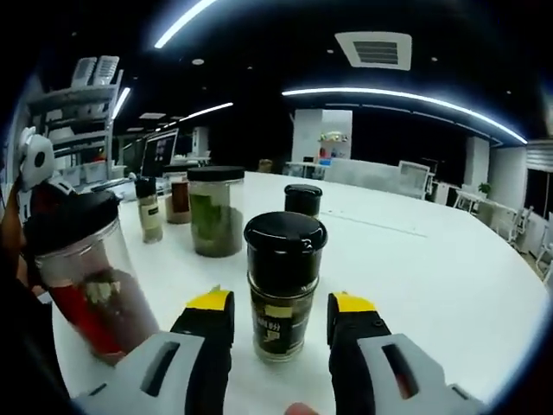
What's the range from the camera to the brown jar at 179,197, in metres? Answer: Roughly 0.32 metres
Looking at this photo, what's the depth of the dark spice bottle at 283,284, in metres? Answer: Roughly 0.08 metres
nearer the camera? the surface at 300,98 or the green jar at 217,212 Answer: The green jar at 217,212
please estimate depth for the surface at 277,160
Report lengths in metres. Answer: Roughly 5.43 metres
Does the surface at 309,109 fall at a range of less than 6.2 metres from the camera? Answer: Yes
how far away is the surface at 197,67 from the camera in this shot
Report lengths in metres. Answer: Roughly 2.36 metres
